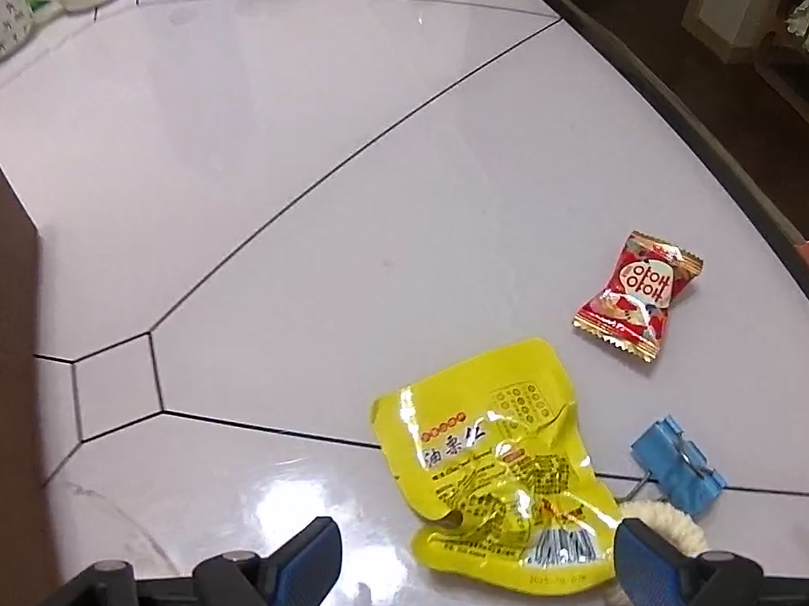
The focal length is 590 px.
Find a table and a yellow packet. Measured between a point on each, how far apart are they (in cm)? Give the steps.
Table: at (331, 198), depth ≈ 29.8 cm
Yellow packet: at (494, 463), depth ≈ 22.2 cm
Offset in the image plane ≈ 15.4 cm
Depth offset = 29.8 − 22.2 = 7.6 cm
Straight-line distance = √(offset in the image plane² + depth offset²) = √(15.4² + 7.6²) = 17.2 cm
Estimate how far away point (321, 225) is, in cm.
28.9
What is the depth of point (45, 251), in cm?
26.6
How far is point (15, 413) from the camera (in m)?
0.199
